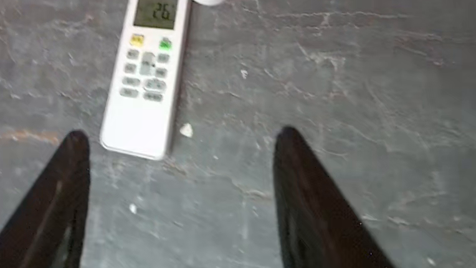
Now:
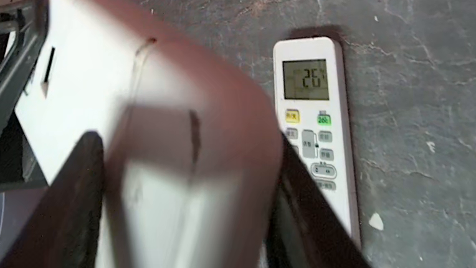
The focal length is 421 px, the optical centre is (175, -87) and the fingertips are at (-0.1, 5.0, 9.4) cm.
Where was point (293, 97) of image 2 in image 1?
[141, 25]
